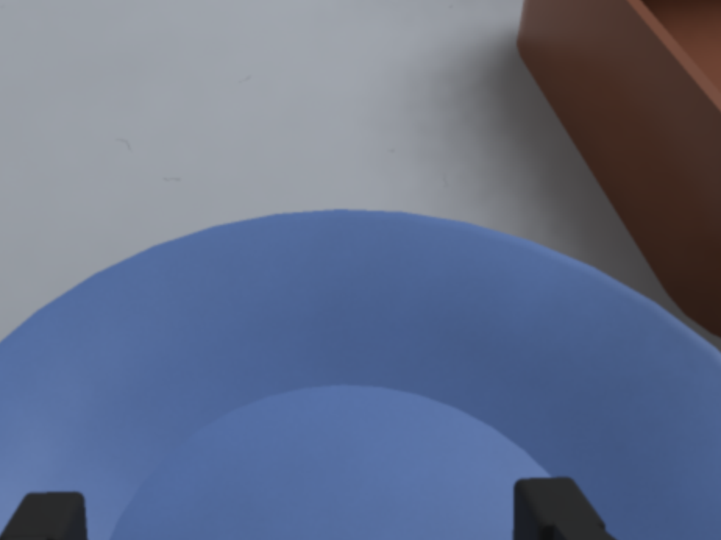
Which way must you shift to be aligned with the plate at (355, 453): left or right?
right
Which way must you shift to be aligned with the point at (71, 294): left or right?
left
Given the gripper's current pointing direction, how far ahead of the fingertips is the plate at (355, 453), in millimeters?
27 millimeters
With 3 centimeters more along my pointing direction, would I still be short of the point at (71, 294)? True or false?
true
